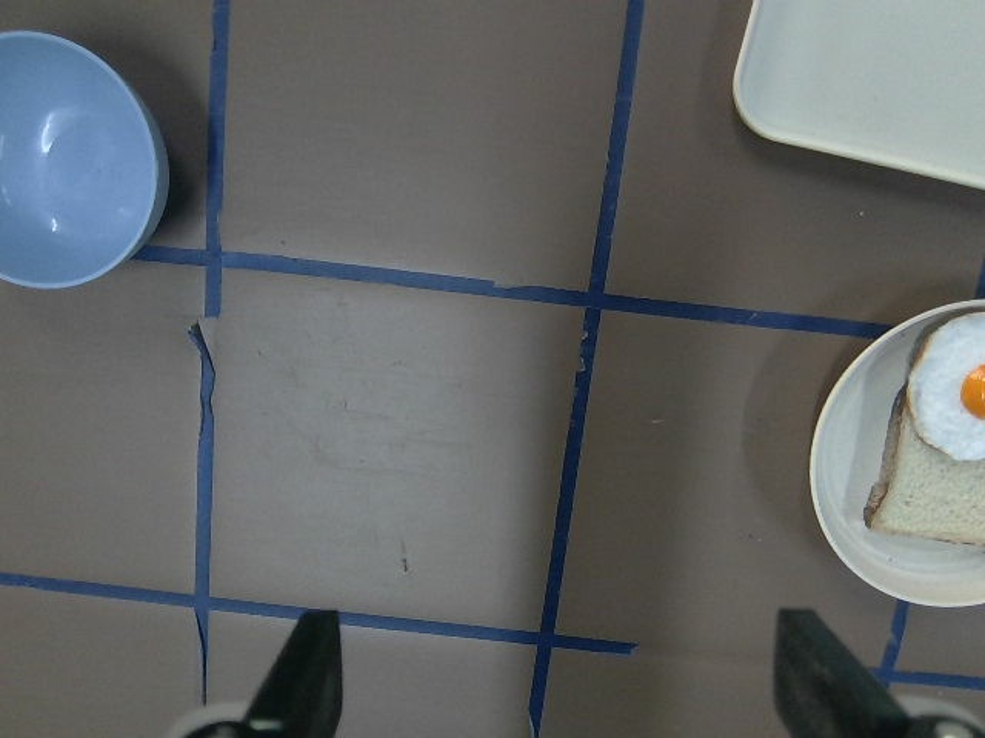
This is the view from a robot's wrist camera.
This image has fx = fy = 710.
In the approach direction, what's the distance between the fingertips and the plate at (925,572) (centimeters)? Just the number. 30.2
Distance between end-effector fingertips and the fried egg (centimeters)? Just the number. 37.5
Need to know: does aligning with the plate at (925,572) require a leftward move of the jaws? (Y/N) N
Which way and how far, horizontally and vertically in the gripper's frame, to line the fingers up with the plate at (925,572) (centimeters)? right by 27.3 / down by 10.9
